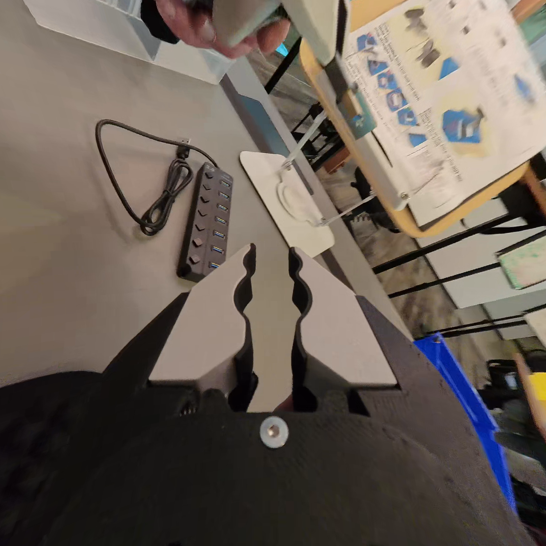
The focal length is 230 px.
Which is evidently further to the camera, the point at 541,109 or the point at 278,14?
the point at 541,109

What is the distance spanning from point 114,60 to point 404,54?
395 mm

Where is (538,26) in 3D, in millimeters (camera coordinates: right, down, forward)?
(2915, -2707, 2553)

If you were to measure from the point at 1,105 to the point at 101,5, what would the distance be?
173mm

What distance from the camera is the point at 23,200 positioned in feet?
0.623

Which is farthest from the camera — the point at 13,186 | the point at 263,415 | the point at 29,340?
the point at 13,186

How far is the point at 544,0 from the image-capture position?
1.540 meters

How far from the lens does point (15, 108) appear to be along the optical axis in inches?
8.30

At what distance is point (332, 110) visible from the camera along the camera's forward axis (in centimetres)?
32.0

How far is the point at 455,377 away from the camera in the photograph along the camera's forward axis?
43.4cm

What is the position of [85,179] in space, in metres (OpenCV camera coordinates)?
(-0.183, -0.091, 0.228)

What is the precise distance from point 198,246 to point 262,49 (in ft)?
0.576

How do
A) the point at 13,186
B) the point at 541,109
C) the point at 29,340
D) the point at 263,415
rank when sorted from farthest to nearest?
the point at 541,109 → the point at 13,186 → the point at 29,340 → the point at 263,415

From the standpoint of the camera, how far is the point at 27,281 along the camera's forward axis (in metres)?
0.173

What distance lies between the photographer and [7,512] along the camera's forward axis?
4.77 inches

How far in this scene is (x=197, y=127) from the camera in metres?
0.366

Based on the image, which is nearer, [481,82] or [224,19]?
[224,19]

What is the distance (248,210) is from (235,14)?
0.850 feet

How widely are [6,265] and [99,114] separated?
7.82 inches

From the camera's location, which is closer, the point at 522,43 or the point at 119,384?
the point at 119,384

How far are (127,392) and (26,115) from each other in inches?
11.82

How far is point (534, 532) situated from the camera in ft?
6.567

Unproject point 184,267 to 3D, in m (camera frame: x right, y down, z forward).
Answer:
(-0.092, -0.006, 0.245)
